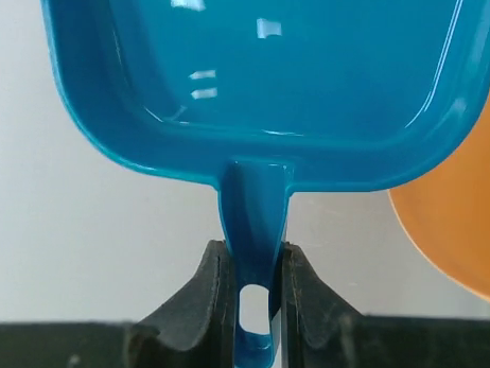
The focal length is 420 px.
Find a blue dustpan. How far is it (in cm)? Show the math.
Position in the image: (262, 72)
Edge pixels: (72, 116), (477, 116)
Span in the image = 477 - 72 = 405 px
Actual span: about 10.4 cm
Distance = focal length * actual span / span in the image = 420 * 10.4 / 405 = 10.8 cm
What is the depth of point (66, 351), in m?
0.032
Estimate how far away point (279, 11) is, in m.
0.111
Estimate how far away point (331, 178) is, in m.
0.109
